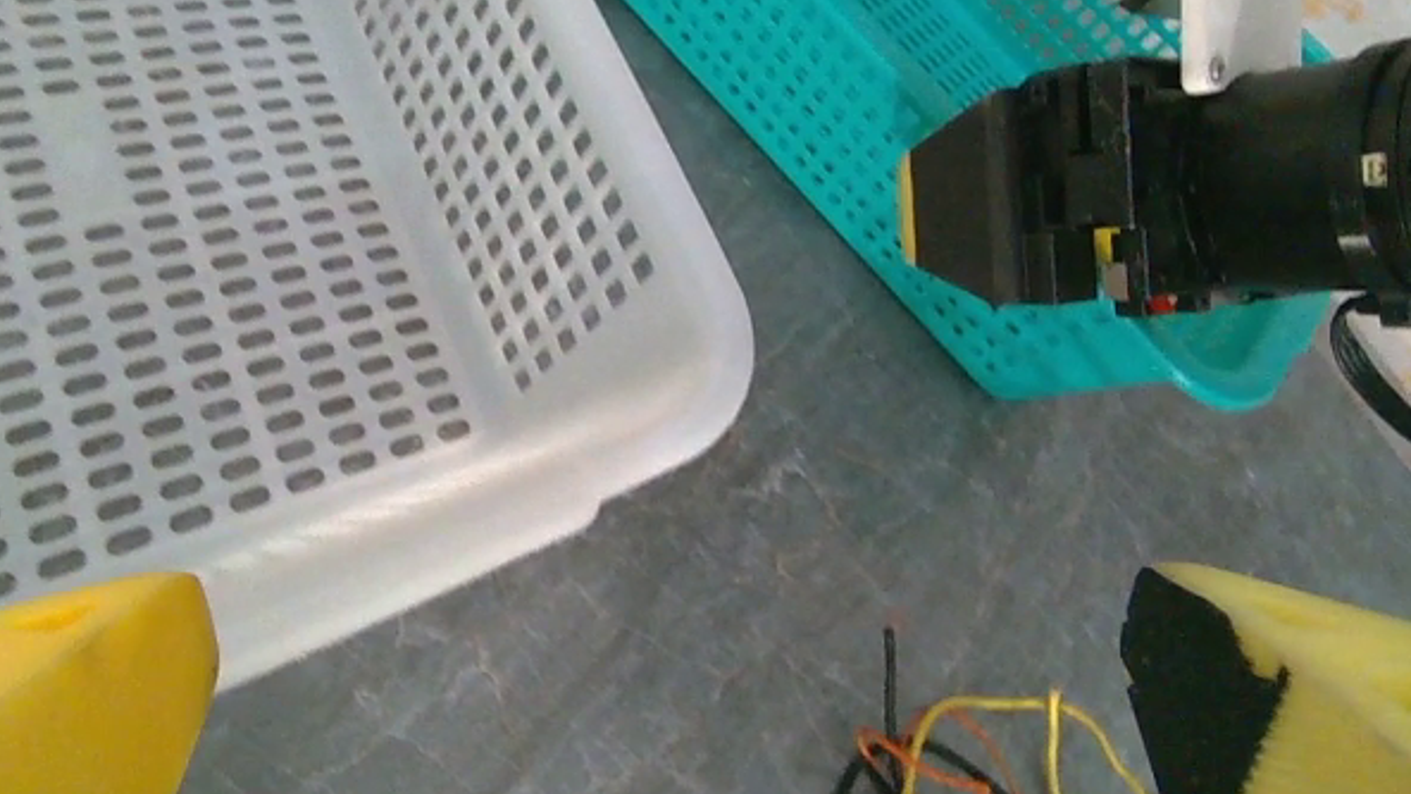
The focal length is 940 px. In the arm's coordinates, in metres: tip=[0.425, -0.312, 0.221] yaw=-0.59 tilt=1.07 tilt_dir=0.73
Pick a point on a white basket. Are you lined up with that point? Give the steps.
White basket: pixel (616, 339)
Going straight down, the gripper lands at: (357, 769)
Gap right in the picture ≈ 0.043 m
Gap up in the picture ≈ 0.103 m
Picture right, in the arm's axes = (cos(yaw), sin(yaw)) = (cos(-0.59), sin(-0.59)) = (0.831, -0.556)
Picture up, in the arm's axes = (-sin(yaw), cos(yaw)) = (0.556, 0.831)
Move = gap right × picture right + gap up × picture up = 0.043 × (0.831, -0.556) + 0.103 × (0.556, 0.831) = (0.093, 0.062) m
Goal = tip + move = (0.425, -0.312) + (0.093, 0.062) = (0.518, -0.250) m
Length of the move = √(0.093² + 0.062²) = 0.112 m
Lined up (within 0.02 m)? 0.112 ≥ 0.02, so no
